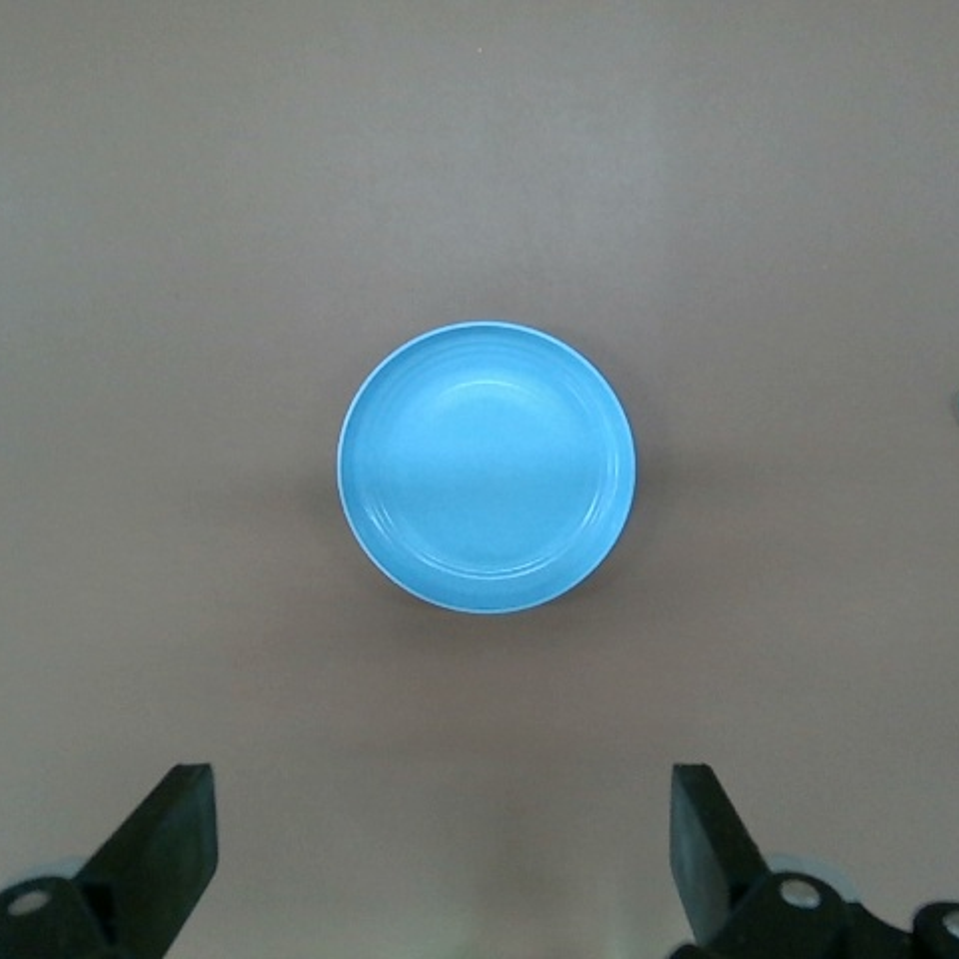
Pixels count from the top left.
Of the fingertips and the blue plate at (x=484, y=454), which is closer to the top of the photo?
the blue plate at (x=484, y=454)
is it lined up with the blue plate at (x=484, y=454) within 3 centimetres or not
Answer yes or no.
no
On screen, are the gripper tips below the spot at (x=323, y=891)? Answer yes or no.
no
